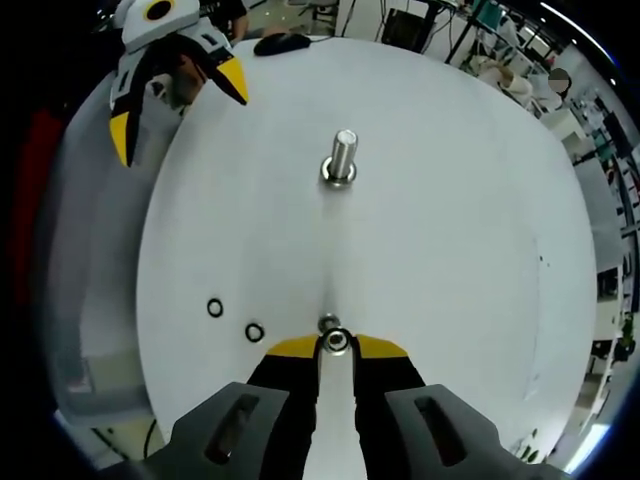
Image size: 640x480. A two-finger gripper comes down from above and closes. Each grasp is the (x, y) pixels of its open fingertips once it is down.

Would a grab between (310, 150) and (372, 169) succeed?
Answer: Yes

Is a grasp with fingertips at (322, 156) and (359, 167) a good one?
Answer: Yes

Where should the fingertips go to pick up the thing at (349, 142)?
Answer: [[318, 155], [363, 165]]

